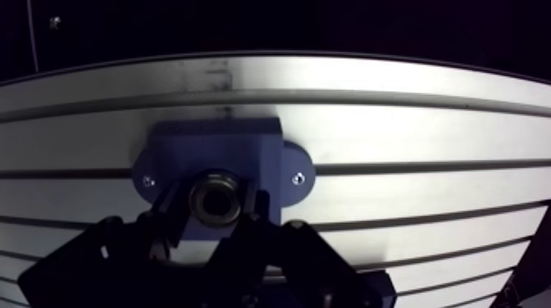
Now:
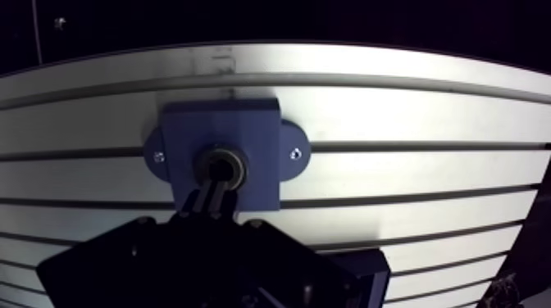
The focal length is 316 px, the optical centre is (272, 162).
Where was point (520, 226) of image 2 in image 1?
[528, 242]
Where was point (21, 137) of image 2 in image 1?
[5, 154]
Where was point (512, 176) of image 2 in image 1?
[524, 194]
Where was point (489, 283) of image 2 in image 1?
[494, 297]
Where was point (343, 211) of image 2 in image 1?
[348, 235]
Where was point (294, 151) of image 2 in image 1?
[297, 176]
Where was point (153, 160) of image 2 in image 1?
[142, 183]
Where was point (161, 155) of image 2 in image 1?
[150, 179]
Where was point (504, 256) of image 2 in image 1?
[510, 272]
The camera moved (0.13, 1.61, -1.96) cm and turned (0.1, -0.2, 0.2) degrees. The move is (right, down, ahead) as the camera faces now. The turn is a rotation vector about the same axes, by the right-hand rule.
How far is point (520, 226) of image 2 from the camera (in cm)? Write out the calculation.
Match in image 1: (528, 242)
Lens distortion: too large to triangulate
Estimated depth ~ 28.6 cm
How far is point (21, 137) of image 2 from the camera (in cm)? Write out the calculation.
Match in image 1: (5, 154)
Lens distortion: too large to triangulate
Estimated depth ~ 20.9 cm
